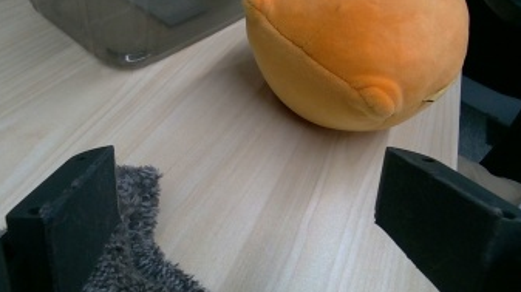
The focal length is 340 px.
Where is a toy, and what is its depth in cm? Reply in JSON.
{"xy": [354, 33], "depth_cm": 17.1}
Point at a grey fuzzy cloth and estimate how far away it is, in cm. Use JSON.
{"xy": [138, 288], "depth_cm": 11.7}
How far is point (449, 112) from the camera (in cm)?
27.4
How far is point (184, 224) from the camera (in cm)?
17.5
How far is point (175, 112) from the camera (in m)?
0.226
